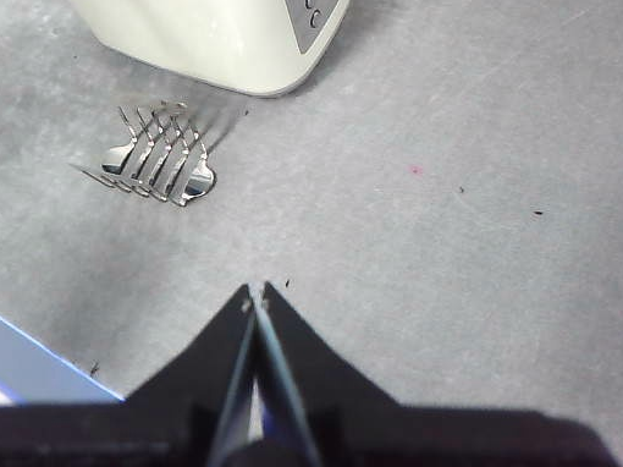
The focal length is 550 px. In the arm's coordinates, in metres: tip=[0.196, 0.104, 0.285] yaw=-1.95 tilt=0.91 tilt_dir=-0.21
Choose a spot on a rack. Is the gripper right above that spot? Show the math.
Rack: at (154, 155)
Where the gripper would land: (344, 447)
Offset right in the image ≈ -0.153 m
Offset up in the image ≈ 0.240 m
Image right, in the arm's axes = (cos(yaw), sin(yaw)) = (cos(-1.95), sin(-1.95)) = (-0.370, -0.929)
Image up, in the arm's axes = (-sin(yaw), cos(yaw)) = (0.929, -0.370)
Move = offset right · image right + offset up · image up = -0.153 · (-0.370, -0.929) + 0.240 · (0.929, -0.370) = (0.280, 0.053) m
Goal = tip + move = (0.196, 0.104) + (0.280, 0.053) = (0.476, 0.157) m
Length of the move = √(0.280² + 0.053²) = 0.285 m
Lined up (within 0.02 m)? 0.285 ≥ 0.02, so no
